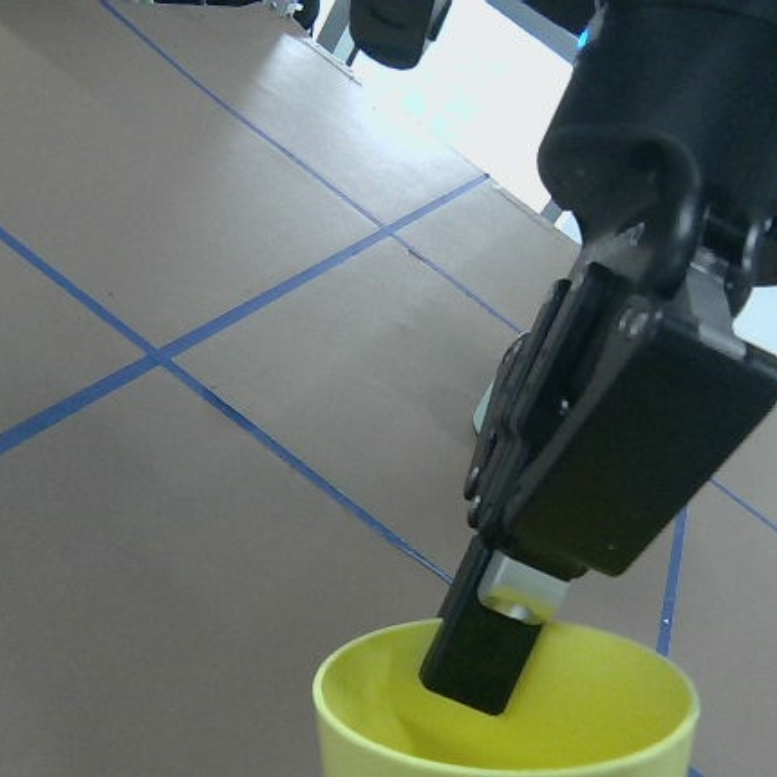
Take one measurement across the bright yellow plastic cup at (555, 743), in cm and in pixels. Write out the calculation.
Actual size ≈ 7.6 cm
Edges: (320, 743), (691, 743)
Size in pixels = 691 − 320 = 371 px
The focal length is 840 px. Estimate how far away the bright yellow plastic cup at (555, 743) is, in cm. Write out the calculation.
Distance from the camera = focal length × actual size ÷ size in pixels = 840 × 7.6 ÷ 371 = 17.2 cm
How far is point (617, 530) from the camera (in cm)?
17.3
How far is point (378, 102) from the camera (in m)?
1.159
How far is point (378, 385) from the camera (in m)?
0.657
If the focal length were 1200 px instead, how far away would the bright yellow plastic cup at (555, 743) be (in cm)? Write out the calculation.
Distance from the camera = focal length × actual size ÷ size in pixels = 1200 × 7.6 ÷ 371 = 24.6 cm
